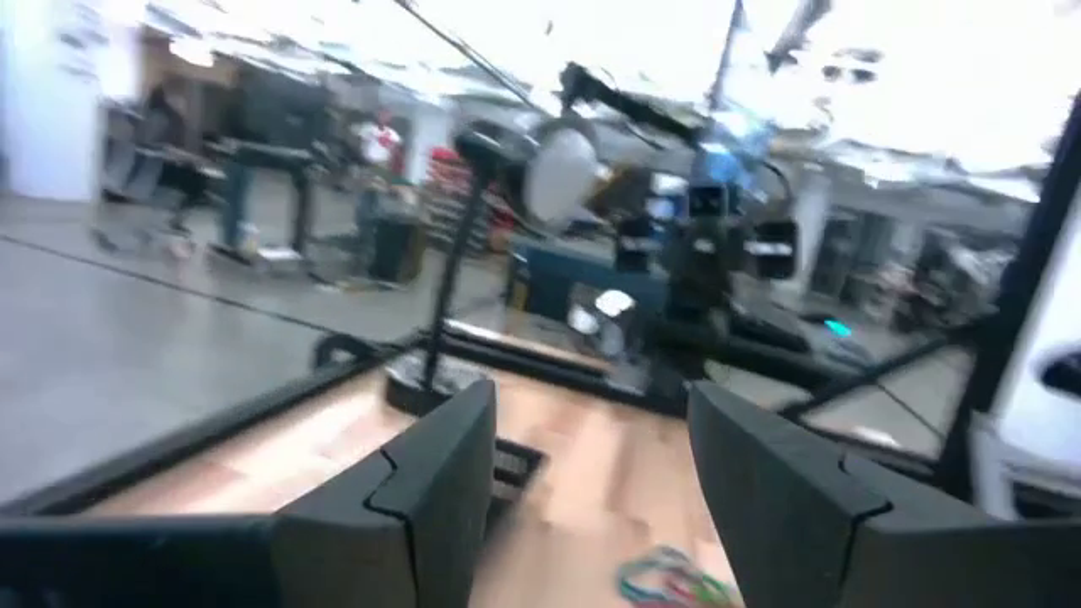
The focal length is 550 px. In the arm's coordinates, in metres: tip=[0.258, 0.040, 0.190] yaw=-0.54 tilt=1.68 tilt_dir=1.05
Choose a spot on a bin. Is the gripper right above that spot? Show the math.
Bin: pixel (510, 460)
Spot straight below the gripper: below the picture
Offset right in the picture ≈ -0.002 m
Offset up in the picture ≈ 0.282 m
Picture right, in the arm's axes = (cos(yaw), sin(yaw)) = (cos(-0.54), sin(-0.54)) = (0.858, -0.514)
Picture up, in the arm's axes = (-sin(yaw), cos(yaw)) = (0.514, 0.858)
Move = offset right · picture right + offset up · picture up = -0.002 · (0.858, -0.514) + 0.282 · (0.514, 0.858) = (0.143, 0.243) m
Goal = tip + move = (0.258, 0.040) + (0.143, 0.243) = (0.401, 0.283) m
Length of the move = √(0.143² + 0.243²) = 0.282 m
Lined up (within 0.02 m)? 0.282 ≥ 0.02, so no
